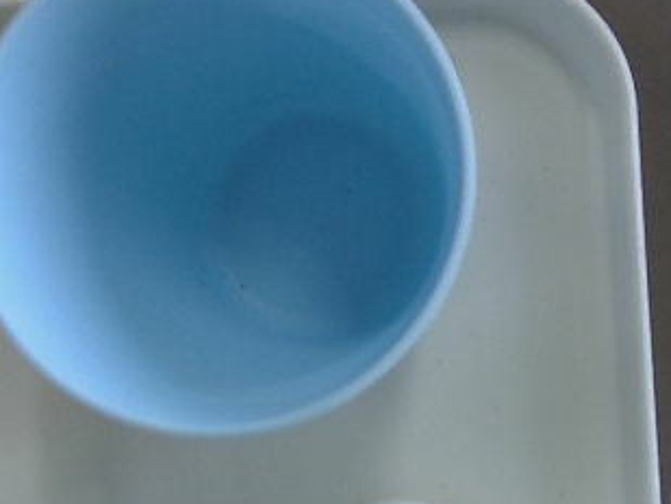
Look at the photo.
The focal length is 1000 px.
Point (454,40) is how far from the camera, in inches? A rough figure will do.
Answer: 9 inches from the camera.
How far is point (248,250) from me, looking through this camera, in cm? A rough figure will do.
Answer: Roughly 23 centimeters from the viewpoint.
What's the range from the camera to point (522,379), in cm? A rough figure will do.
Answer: Somewhere near 22 centimeters.
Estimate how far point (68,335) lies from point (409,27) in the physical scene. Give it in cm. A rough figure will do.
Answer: About 7 centimeters.
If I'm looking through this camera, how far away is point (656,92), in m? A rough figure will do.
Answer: 0.22 meters from the camera.
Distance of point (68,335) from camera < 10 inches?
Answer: Yep.
